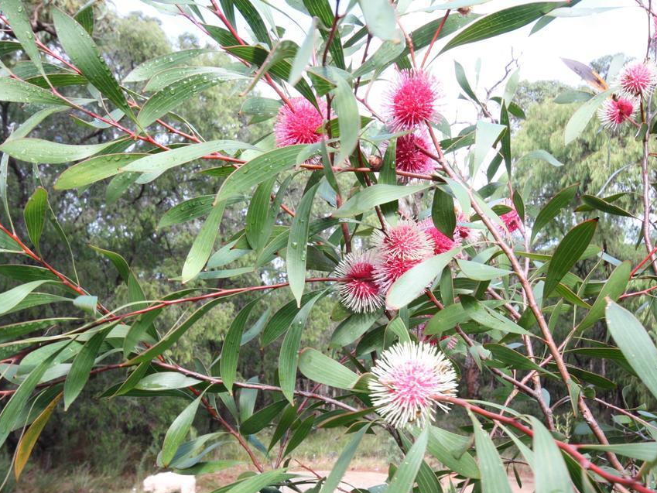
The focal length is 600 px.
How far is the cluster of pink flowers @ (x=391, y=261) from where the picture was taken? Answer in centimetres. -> about 43.6 centimetres
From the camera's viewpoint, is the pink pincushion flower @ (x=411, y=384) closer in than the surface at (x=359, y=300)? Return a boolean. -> true
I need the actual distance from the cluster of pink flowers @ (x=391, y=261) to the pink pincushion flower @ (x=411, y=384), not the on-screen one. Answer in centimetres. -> about 10.2 centimetres
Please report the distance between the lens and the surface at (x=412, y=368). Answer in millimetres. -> about 372 millimetres
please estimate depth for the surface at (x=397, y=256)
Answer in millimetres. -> about 435 millimetres
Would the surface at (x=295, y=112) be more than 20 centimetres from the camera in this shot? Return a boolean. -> true
